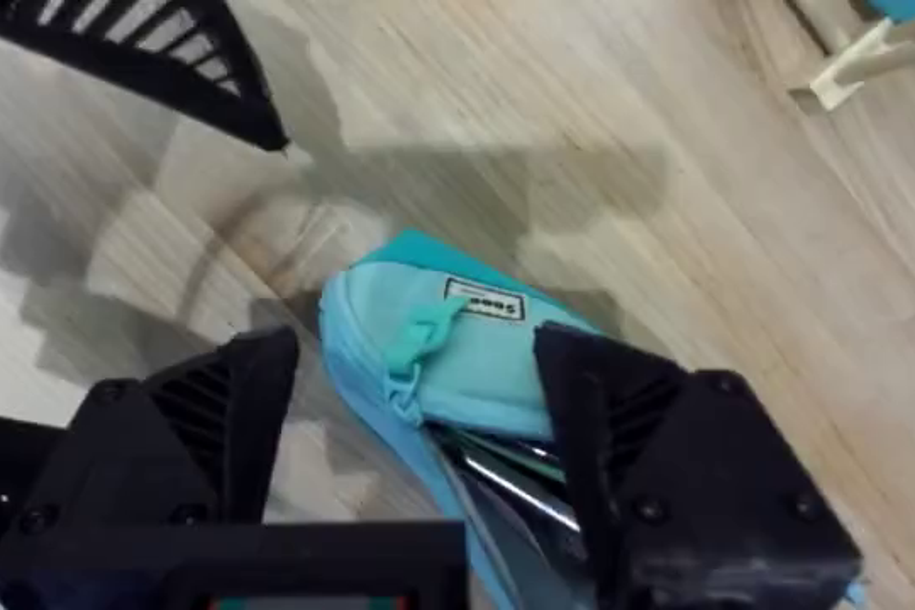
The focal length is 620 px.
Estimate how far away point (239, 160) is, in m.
0.274
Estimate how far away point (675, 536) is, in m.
0.104
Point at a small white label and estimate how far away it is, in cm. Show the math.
Location: (499, 304)
Edge pixels: (444, 290), (525, 310)
Apparent span = √((525 - 444)² + (310 - 290)²) = 83 px
Real span ≈ 3.2 cm
Distance from the camera = focal length × real span / apparent span = 620 × 3.2 / 83 = 23.9 cm
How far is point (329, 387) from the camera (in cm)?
28.9
